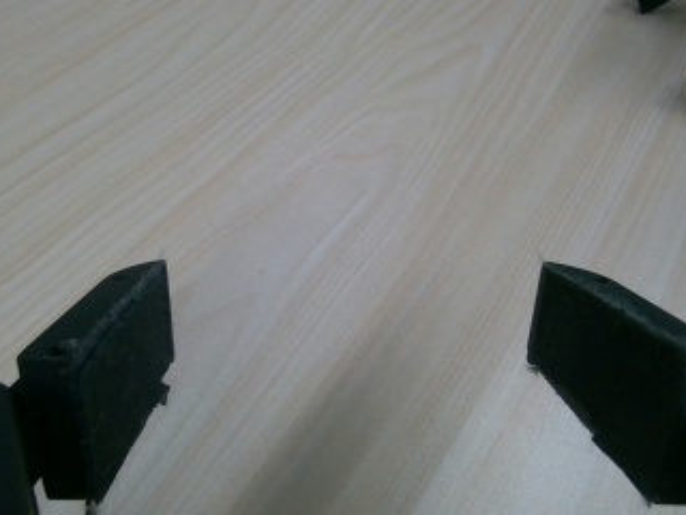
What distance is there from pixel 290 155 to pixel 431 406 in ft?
0.415

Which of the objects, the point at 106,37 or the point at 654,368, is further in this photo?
the point at 106,37

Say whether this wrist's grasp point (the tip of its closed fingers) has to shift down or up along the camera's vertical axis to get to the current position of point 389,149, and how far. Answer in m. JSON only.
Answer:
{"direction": "up", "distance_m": 0.059}

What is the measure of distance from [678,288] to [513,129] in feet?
0.329

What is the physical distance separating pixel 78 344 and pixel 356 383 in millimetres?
115

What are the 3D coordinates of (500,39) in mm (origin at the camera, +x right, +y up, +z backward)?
(91, 126, -275)

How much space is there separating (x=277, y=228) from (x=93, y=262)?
0.250ft

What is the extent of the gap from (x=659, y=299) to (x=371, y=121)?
0.146 meters

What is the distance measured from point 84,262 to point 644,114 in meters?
0.280

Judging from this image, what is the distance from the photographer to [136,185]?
0.203m

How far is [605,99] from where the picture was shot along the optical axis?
0.254m

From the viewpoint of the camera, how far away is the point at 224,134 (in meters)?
0.222

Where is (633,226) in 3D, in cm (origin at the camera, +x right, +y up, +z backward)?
(12.7, 1.4, -21.2)

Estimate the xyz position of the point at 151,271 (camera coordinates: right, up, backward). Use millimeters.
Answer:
(-37, -3, -88)

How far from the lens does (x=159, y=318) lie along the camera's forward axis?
0.090m

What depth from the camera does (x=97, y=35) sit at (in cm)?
25.5

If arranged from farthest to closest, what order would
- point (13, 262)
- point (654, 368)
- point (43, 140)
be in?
point (43, 140) > point (13, 262) > point (654, 368)

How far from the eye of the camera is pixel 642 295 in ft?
0.639

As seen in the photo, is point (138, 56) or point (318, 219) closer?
point (318, 219)

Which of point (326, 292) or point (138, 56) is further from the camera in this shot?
point (138, 56)

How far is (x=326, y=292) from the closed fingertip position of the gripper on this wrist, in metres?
0.070

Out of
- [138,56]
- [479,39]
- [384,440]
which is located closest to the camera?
[384,440]

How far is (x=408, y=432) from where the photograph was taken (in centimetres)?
15.9

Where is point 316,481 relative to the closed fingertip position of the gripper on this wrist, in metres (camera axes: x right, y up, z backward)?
(-0.010, -0.065, -0.035)

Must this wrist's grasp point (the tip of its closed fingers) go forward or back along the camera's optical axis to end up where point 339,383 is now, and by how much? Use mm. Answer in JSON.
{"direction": "forward", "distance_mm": 52}

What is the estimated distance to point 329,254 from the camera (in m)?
0.192

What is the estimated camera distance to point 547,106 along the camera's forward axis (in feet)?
0.816
